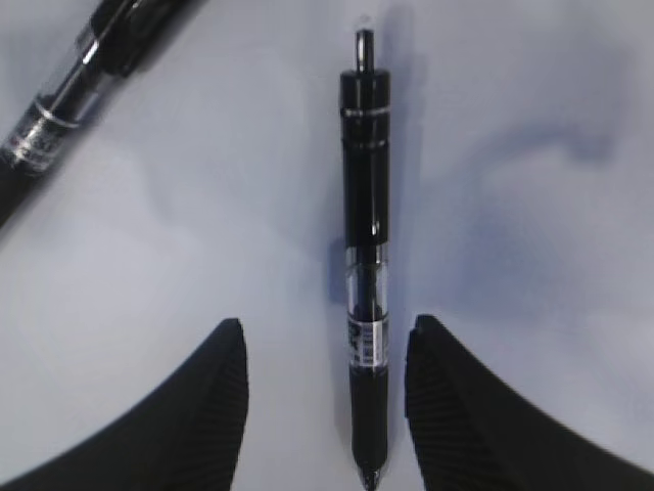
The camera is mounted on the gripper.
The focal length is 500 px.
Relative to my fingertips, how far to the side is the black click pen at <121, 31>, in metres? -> left: 0.046 m
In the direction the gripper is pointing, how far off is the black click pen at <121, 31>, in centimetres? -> 2.6 cm
